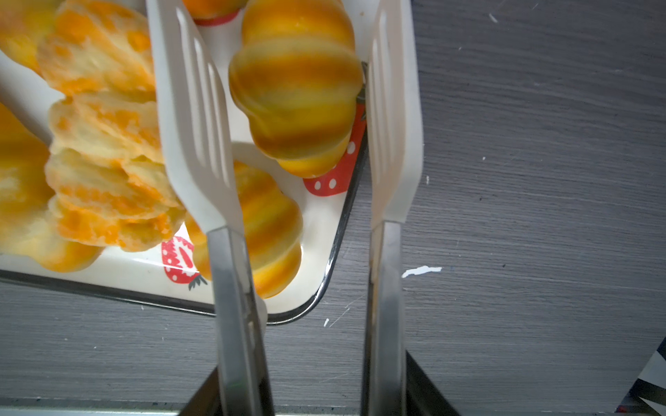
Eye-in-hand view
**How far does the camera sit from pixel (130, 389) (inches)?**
about 8.3 inches

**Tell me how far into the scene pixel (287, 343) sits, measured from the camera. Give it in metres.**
about 0.207 metres

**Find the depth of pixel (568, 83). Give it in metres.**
about 0.158 metres

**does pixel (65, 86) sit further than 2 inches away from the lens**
yes

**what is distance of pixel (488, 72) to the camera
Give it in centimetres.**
about 15.3 centimetres

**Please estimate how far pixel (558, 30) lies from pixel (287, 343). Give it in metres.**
about 0.288 metres

